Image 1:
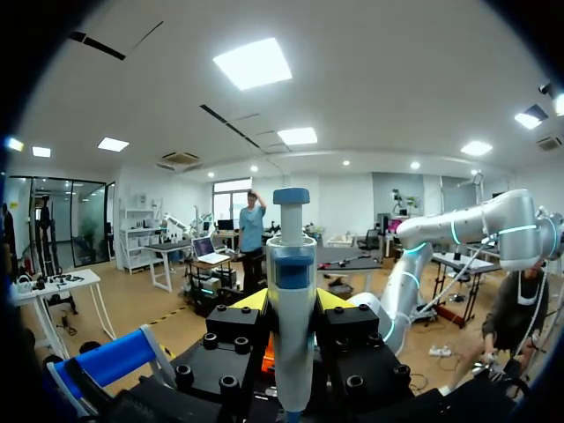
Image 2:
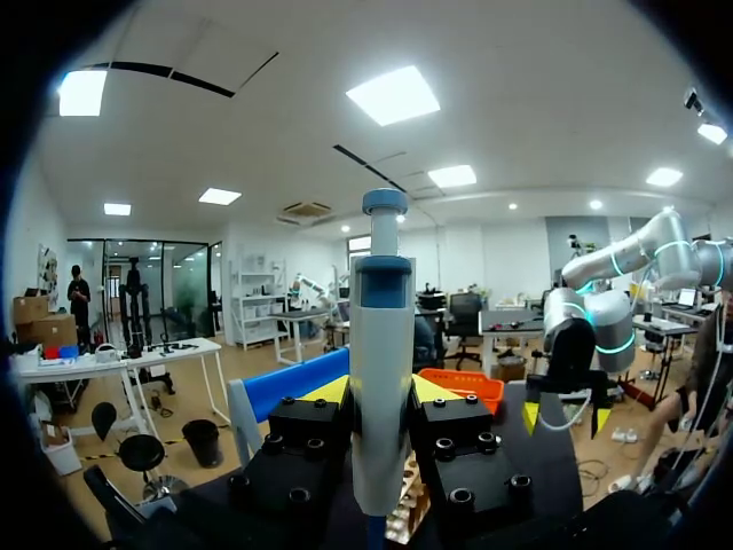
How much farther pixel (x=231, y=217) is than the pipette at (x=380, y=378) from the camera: 399 cm.
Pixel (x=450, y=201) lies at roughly 393 cm from the camera.
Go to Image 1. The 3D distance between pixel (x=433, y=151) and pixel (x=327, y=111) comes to 268 cm.
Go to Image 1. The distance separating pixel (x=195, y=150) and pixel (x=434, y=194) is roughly 653 cm.
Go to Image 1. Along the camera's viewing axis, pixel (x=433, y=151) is 297 cm out.
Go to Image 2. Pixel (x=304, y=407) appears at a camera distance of 7 cm.
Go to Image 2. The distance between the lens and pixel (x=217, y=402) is 189 cm.
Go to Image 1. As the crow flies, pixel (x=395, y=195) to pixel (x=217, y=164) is 388 cm.
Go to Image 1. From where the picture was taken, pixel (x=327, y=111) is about 219 cm away.
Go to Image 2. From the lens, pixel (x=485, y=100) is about 146 cm away.
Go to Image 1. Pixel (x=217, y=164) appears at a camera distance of 414 cm.
